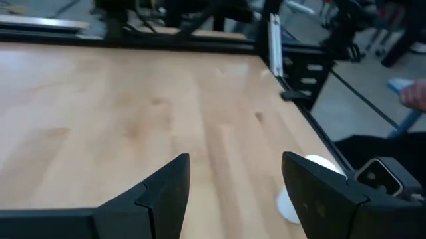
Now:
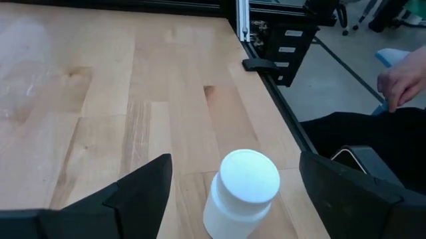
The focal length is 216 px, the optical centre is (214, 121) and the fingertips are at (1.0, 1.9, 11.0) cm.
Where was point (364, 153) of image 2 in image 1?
[390, 163]
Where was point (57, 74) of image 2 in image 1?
[146, 103]
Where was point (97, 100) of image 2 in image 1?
[180, 123]
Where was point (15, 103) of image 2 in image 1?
[125, 124]
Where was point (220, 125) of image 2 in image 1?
[273, 142]
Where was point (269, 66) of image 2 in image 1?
[301, 96]
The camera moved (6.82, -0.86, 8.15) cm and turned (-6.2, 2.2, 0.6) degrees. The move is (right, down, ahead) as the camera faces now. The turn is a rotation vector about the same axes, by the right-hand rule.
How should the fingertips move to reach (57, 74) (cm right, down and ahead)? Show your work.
Same point in image 1: (146, 103)
Lens distortion: small
With the camera's turn undone = (146, 103) rotated by (6.2, -2.2, -0.6) degrees = (135, 80)
Parallax in x = 135 − 57 = 78 px
Pixels from centre = 135 − 214 = -79 px
Depth = (focal length × move right − pixels from centre × move ahead) / parallax = (216 × 6.82 − (-79) × 8.15) / 78 = (1473.12 − (-643.85)) / 78 = 2116.97 / 78 = 27.1 cm
Right of the camera ≈ -20.0 cm
Down from the camera ≈ -6.0 cm
From the fingertips = (right, down, depth) − fingertips = (-20.0, -6.0, 27.1) − (1.0, 1.9, 11.0) = (-21.0, -7.9, 16.1) cm
Is that point where the fingertips would close? no
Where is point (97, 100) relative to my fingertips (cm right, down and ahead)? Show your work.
Same point in image 1: (180, 123)
Lens distortion: small
With the camera's turn undone = (180, 123) rotated by (6.2, -2.2, -0.6) degrees = (171, 100)
Parallax in x = 171 − 97 = 74 px
Pixels from centre = 171 − 214 = -43 px
Depth = (focal length × move right − pixels from centre × move ahead) / parallax = (216 × 6.82 − (-43) × 8.15) / 74 = (1473.12 − (-350.45)) / 74 = 1823.57 / 74 = 24.6 cm
Right of the camera ≈ -13.5 cm
Down from the camera ≈ -2.5 cm
From the fingertips = (right, down, depth) − fingertips = (-13.5, -2.5, 24.6) − (1.0, 1.9, 11.0) = (-14.5, -4.4, 13.6) cm
Is that point where the fingertips would close? no
